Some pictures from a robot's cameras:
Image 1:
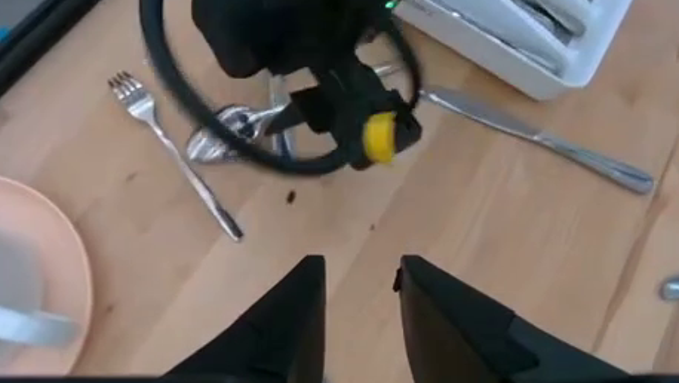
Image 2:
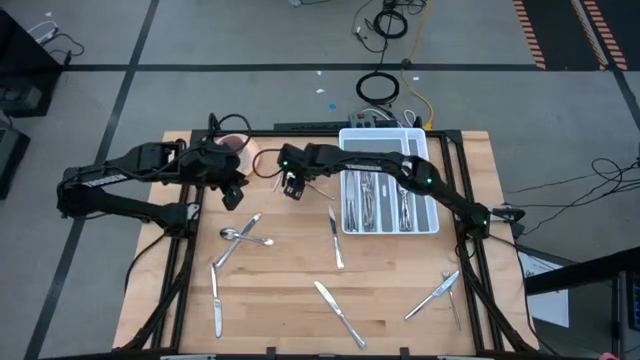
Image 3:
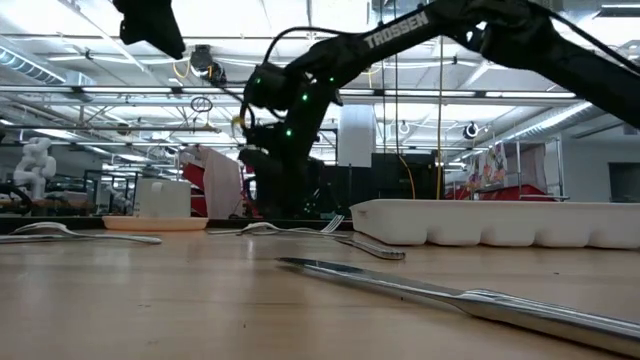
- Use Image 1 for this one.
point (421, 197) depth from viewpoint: 0.39 m
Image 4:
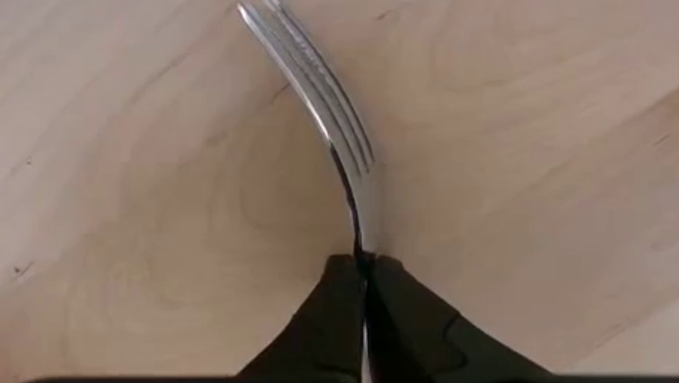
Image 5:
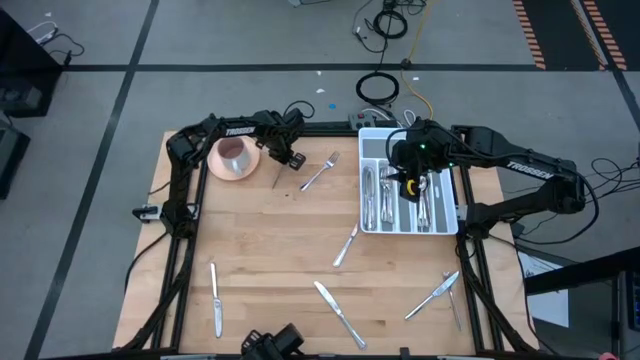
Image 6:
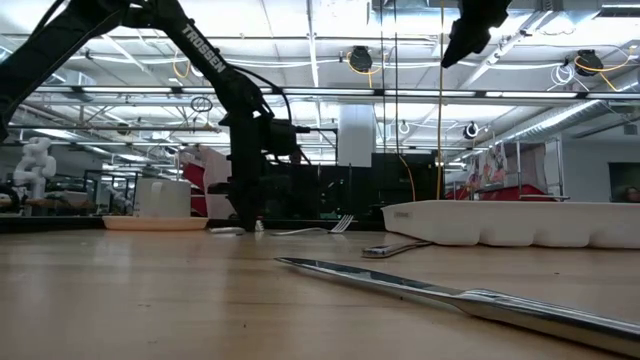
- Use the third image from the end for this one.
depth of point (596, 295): 0.09 m
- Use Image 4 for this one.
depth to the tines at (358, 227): 0.08 m
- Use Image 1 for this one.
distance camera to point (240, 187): 0.37 m
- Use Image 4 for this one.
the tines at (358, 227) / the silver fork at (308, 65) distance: 0.03 m
